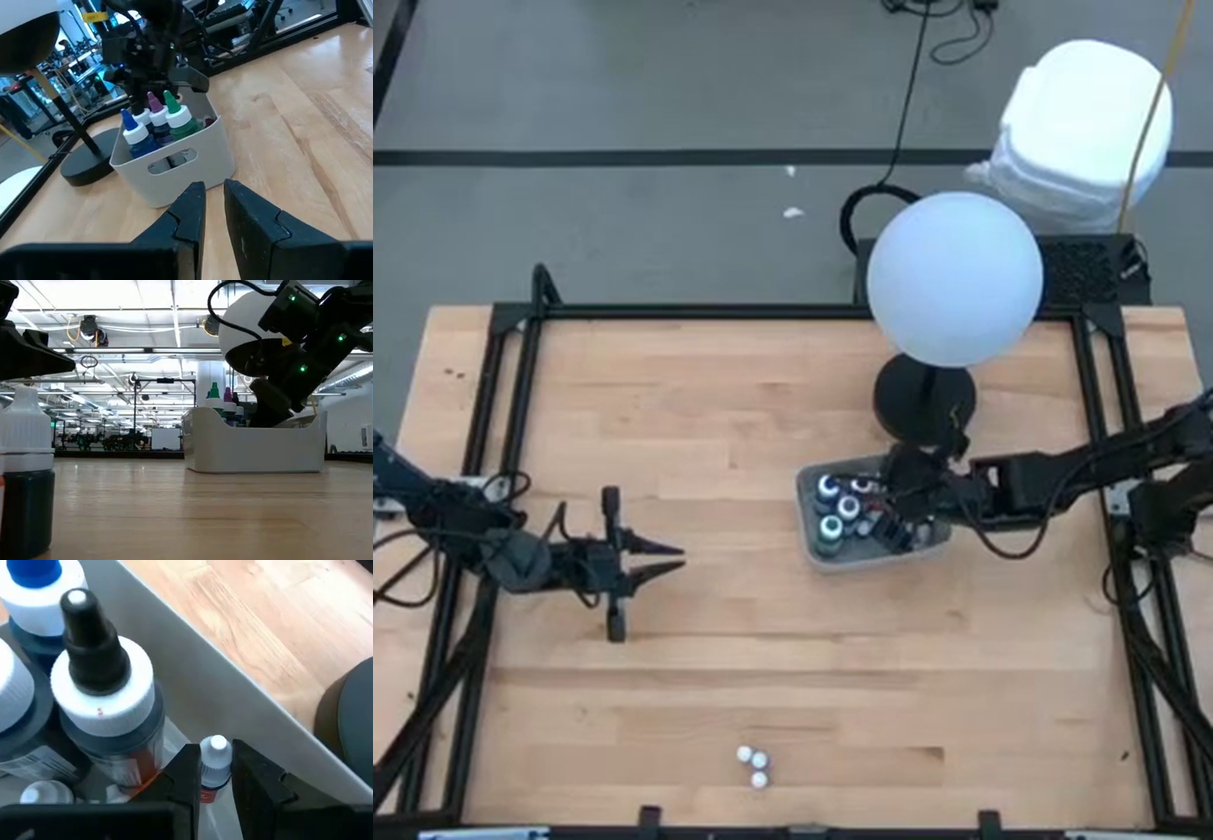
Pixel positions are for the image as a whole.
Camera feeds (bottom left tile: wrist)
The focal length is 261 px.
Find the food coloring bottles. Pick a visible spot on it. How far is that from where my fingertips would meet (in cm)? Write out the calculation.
Where the fingertips would meet: pixel (215, 749), depth ≈ 10.9 cm
Food coloring bottles: pixel (95, 680), depth ≈ 6.5 cm
Ahead = object depth − fingertip depth = 6.5 − 10.9 = -4.4 cm
Right of the fingertips ≈ -3.4 cm
Down from the fingertips ≈ -2.5 cm
Total distance = √(ahead² + right² + down²) = √((-4.4)² + (-3.4)² + (-2.5)²) = 6.1 cm
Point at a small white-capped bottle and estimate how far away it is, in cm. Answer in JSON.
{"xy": [214, 752], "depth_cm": 9.8}
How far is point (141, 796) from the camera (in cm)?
6.2
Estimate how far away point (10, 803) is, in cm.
13.9
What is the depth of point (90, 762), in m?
0.148
